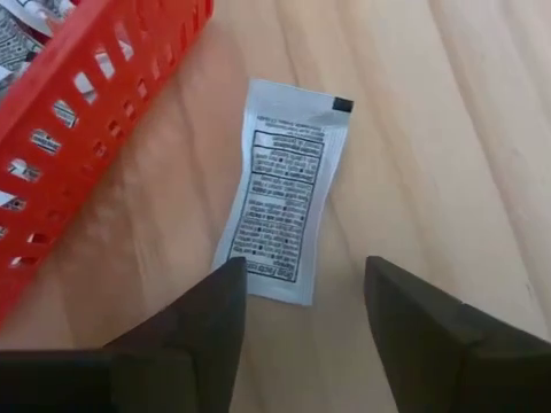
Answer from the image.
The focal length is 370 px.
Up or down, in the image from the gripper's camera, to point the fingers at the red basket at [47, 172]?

Up

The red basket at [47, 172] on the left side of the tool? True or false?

True

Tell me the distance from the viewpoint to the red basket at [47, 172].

About 0.083 metres

